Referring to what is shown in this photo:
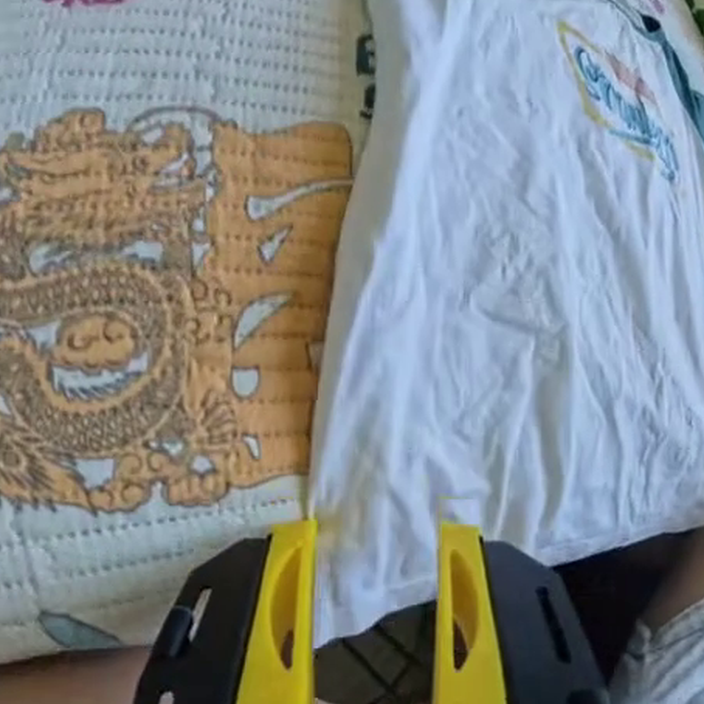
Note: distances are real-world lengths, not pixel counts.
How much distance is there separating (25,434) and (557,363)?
0.935 feet

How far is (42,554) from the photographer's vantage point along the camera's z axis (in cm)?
12.5

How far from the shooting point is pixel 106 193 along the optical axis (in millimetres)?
169

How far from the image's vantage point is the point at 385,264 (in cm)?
21.5

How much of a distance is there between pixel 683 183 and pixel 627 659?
23.53 inches

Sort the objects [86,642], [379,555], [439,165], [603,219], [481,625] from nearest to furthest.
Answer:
1. [481,625]
2. [86,642]
3. [379,555]
4. [439,165]
5. [603,219]

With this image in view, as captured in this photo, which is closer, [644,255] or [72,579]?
[72,579]

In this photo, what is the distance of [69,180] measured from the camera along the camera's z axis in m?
0.16

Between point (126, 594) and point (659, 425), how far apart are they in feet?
1.39

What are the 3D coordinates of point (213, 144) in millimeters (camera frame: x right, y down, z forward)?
(-61, -98, 192)

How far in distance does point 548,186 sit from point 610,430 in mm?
182

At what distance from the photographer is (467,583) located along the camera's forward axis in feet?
0.28

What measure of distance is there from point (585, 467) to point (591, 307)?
0.377ft

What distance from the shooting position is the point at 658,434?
339 millimetres

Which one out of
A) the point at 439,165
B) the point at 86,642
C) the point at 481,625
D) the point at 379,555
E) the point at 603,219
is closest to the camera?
the point at 481,625

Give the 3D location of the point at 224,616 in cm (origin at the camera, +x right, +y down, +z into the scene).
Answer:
(-2.8, 5.2, 7.5)

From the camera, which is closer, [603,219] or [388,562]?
[388,562]

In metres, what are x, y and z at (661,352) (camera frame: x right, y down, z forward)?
(0.272, -0.020, 0.338)

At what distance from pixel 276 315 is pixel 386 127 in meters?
0.12

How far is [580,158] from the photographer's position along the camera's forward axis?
28.4 centimetres

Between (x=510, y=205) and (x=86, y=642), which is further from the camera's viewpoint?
(x=510, y=205)

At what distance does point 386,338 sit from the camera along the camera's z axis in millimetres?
210

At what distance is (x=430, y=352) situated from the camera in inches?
8.84
